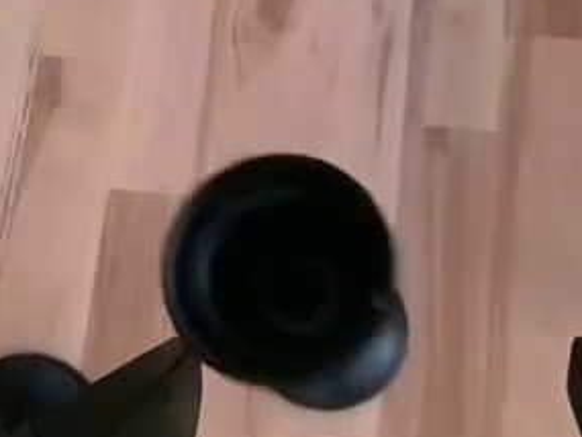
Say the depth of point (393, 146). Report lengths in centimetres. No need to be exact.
I'd say 31 centimetres.
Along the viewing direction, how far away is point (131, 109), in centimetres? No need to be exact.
Maybe 33 centimetres.
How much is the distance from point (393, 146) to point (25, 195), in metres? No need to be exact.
Roughly 0.17 metres in a straight line.
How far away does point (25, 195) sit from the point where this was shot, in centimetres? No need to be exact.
Point (25, 195) sits about 32 centimetres away.
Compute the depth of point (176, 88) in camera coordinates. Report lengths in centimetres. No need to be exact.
About 33 centimetres from the camera.
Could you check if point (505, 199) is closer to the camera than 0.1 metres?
No
